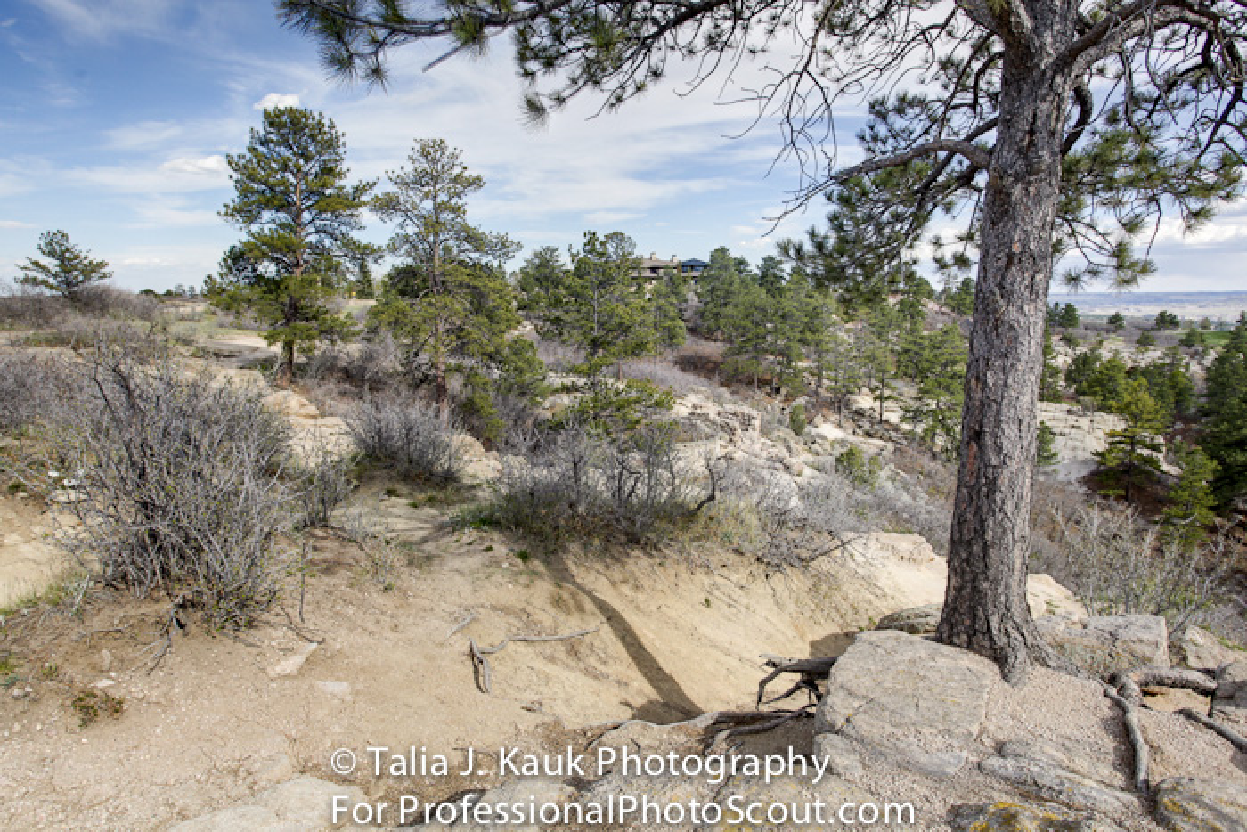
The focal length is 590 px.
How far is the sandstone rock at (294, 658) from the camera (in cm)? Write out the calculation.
Opposite edges: (269, 677), (319, 644)
Physical span ≈ 35.0 cm
Span in pixels = √((319 − 269)² + (677 − 644)²) = 60 px
Depth = focal length × physical span / span in pixels = 590 × 35.0 / 60 = 344.2 cm
